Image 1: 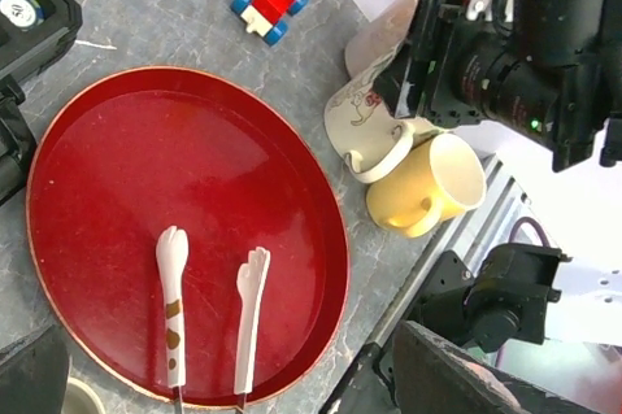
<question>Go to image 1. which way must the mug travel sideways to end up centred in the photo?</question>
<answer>left</answer>
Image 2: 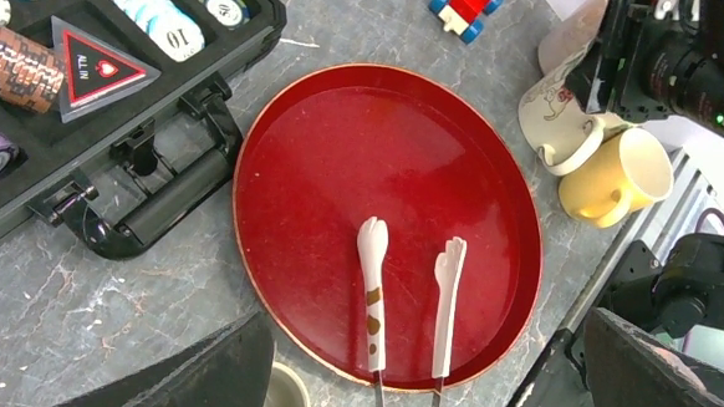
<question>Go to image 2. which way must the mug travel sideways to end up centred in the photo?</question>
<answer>left</answer>
